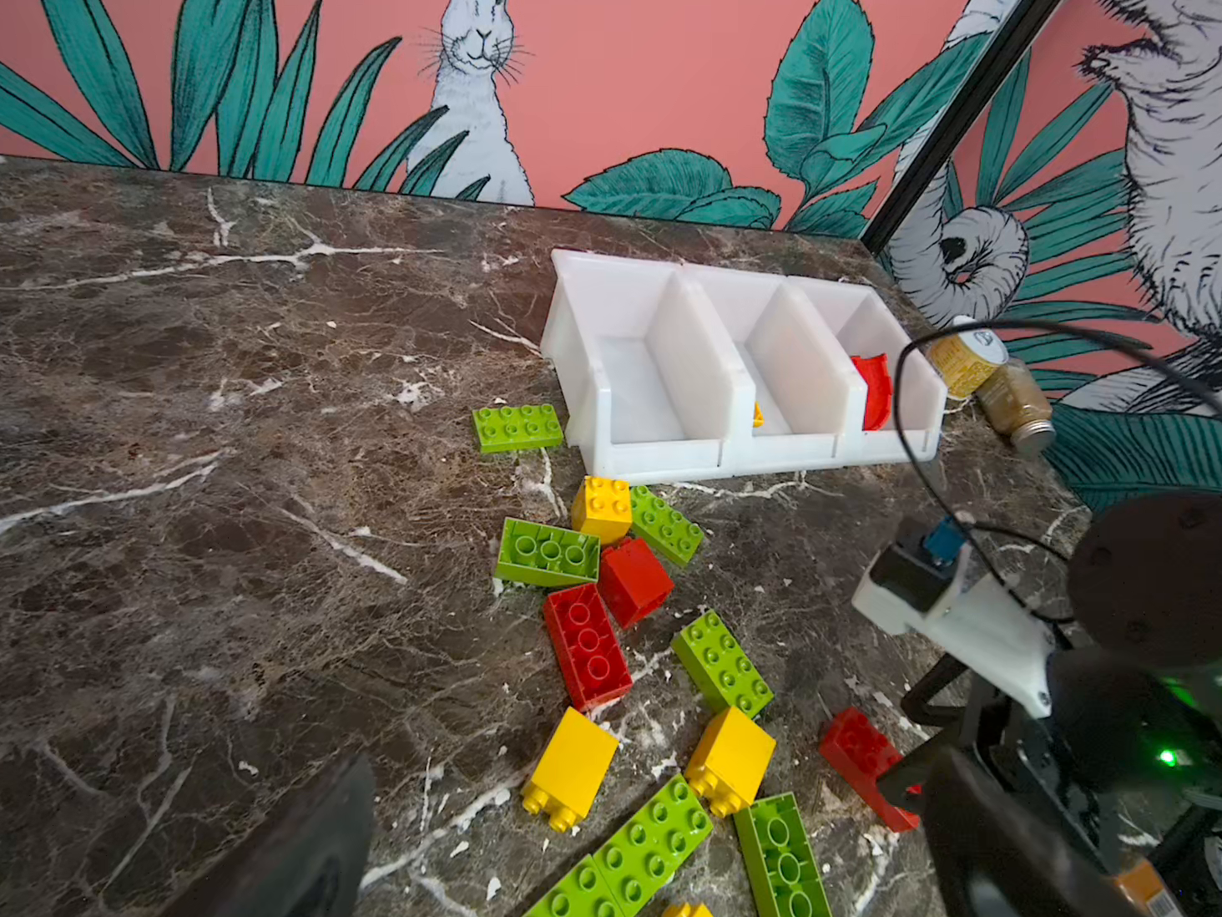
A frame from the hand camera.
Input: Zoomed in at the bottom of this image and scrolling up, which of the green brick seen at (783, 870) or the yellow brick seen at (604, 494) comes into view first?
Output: the green brick
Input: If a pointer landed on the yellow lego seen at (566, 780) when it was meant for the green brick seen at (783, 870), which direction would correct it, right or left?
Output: right
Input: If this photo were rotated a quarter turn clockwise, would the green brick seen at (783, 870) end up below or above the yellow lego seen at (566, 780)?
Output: below
